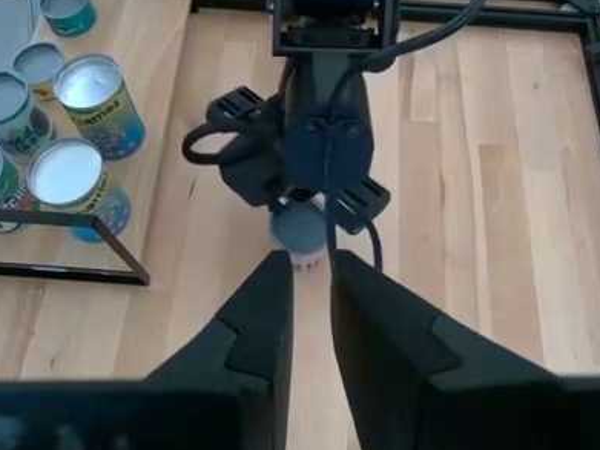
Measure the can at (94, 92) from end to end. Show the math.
Real size ≈ 11.5 cm
Edge pixels: (74, 60), (133, 153)
Size in pixels = √((133 − 74)² + (153 − 60)²) = 110 px
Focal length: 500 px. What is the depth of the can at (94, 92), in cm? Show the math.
Distance from the camera = focal length × real size ÷ size in pixels = 500 × 11.5 ÷ 110 = 52.3 cm
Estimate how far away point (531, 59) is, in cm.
65.4
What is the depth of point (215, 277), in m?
0.540
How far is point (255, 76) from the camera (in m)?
0.656
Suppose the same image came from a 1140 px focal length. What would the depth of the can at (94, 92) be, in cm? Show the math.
Distance from the camera = focal length × real size ÷ size in pixels = 1140 × 11.5 ÷ 110 = 119.2 cm
